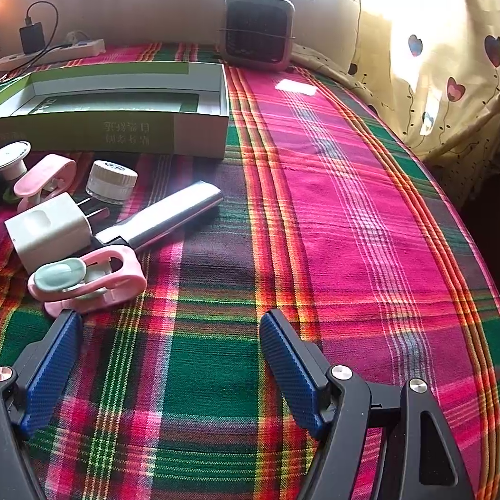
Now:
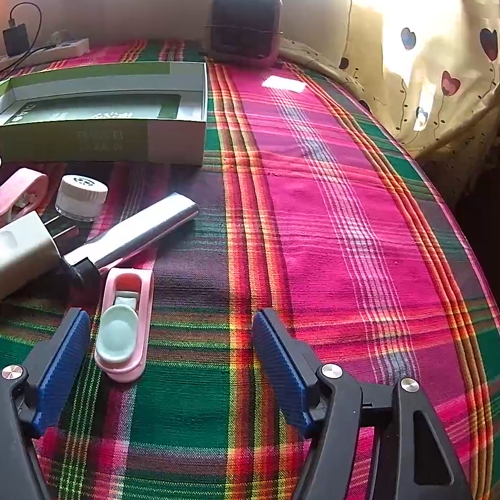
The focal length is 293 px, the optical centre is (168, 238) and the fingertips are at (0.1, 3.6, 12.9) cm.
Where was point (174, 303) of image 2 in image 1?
[203, 280]
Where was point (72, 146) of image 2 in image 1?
[97, 137]
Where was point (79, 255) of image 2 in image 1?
[111, 234]
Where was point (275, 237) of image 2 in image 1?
[294, 224]
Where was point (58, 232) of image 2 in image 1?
[89, 213]
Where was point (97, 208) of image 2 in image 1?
[127, 192]
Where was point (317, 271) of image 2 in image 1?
[333, 256]
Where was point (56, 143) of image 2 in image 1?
[82, 133]
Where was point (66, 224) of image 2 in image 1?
[96, 206]
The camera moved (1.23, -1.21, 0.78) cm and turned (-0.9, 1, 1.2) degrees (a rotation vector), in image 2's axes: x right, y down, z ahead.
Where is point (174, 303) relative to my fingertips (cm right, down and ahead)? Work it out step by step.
In image 1: (203, 280)
Lens distortion: small
Without the rotation = (203, 280) rotated by (0.9, -1, -1.2) degrees = (199, 275)
Parallax in y = 275 - 303 = -28 px
Pixels from centre = 275 - 238 = 37 px
Depth = (focal length * move down - pixels from centre * move ahead) / parallax = (293 * (-1.21) - 37 * 0.78) / (-28) = (-354.53 - 28.86) / (-28) = -383.39 / (-28) = 13.7 cm
Right of the camera = (x - centre x) * depth / focal length = (174 - 168) * 13.7 / 293 = 0.3 cm
Down from the camera = (y - centre y) * depth / focal length = (303 - 238) * 13.7 / 293 = 3.0 cm
From the fingertips = (right, down, depth) - fingertips = (0.3, 3.0, 13.7) - (0.1, 3.6, 12.9) = (0.2, -0.6, 0.8) cm
If I closed now, would that point be between the fingertips? maybe
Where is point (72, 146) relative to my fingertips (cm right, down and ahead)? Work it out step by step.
In image 1: (97, 137)
Lens distortion: too large to triangulate
Depth ~ 19.8 cm
Right of the camera ~ -7.0 cm
Down from the camera ~ -6.7 cm
From the fingertips = (right, down, depth) - fingertips = (-7.0, -6.7, 19.8) - (0.1, 3.6, 12.9) = (-7.1, -10.3, 6.9) cm
If I closed now, would that point be between the fingertips? no
